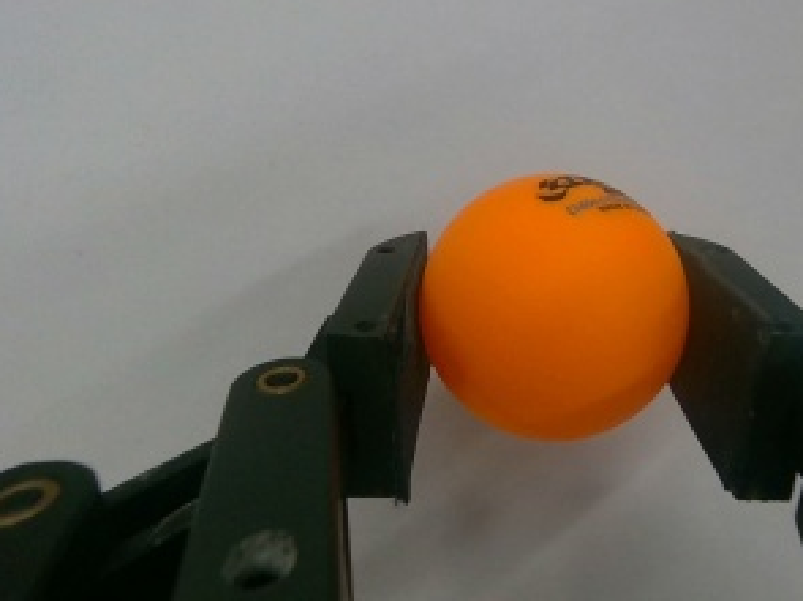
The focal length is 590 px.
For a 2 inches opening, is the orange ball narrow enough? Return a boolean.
True
